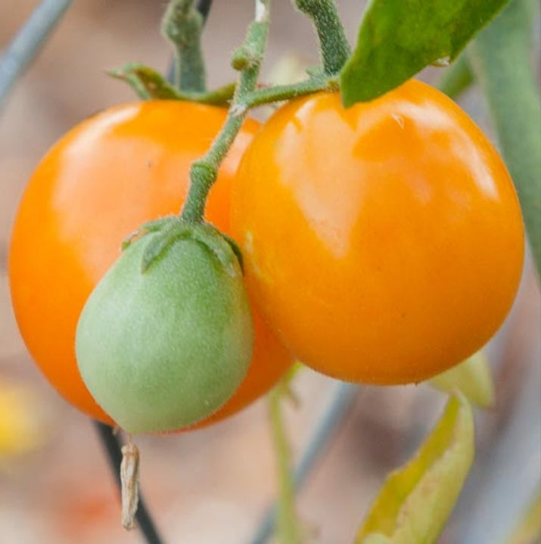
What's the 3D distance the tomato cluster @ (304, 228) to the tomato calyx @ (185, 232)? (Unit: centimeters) 1.5 centimetres
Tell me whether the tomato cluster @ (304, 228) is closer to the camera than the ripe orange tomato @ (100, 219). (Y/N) Y
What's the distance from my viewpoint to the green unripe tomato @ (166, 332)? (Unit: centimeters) 20.4 centimetres
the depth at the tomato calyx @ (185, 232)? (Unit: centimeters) 21.2 centimetres
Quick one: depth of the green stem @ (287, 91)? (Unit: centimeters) 21.6 centimetres
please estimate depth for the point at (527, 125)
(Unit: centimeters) 26.4 centimetres
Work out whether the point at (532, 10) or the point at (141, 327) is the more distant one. The point at (532, 10)
